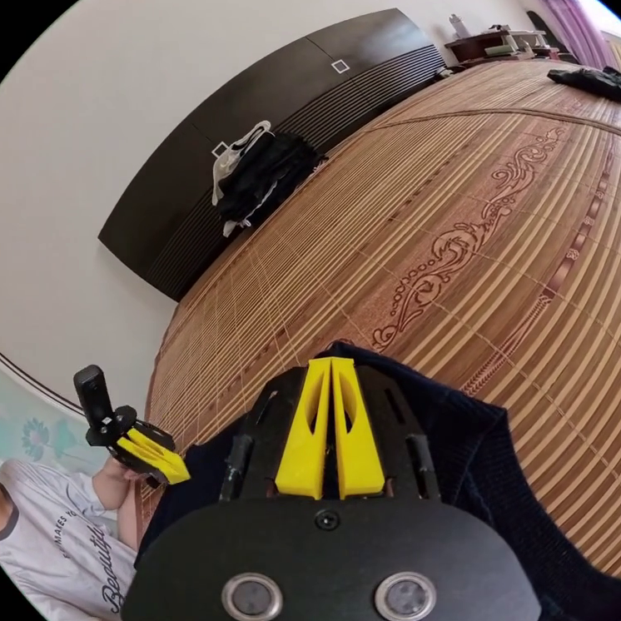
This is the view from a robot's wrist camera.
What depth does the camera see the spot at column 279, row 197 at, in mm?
~935 millimetres.
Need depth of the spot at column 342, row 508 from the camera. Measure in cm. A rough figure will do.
~4 centimetres.
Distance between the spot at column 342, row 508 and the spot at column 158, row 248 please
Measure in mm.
~1812 millimetres.
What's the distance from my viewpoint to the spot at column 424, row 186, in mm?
~367 millimetres.
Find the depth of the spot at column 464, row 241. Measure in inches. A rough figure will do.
~10 inches.
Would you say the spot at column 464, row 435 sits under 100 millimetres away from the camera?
No.
